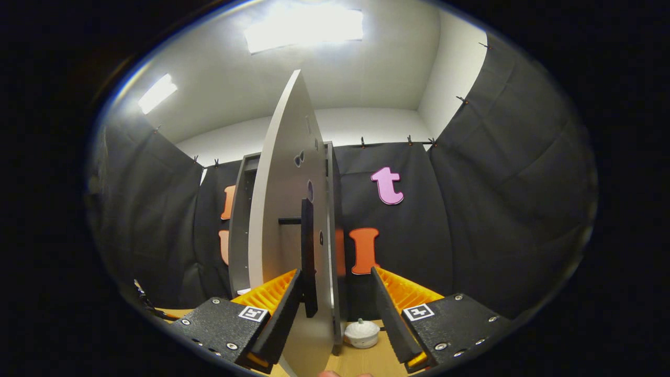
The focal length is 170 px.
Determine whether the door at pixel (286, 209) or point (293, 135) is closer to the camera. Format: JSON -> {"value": "door at pixel (286, 209)"}
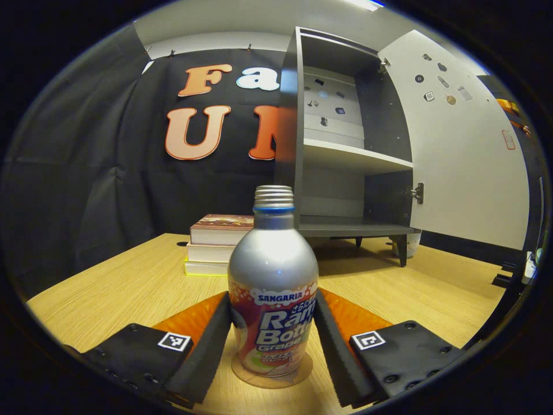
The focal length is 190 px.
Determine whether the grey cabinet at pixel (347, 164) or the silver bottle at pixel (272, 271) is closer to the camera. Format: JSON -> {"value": "silver bottle"}
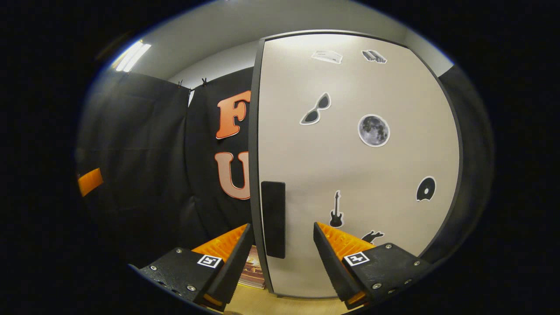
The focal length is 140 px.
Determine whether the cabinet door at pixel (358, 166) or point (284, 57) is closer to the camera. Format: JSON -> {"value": "cabinet door at pixel (358, 166)"}
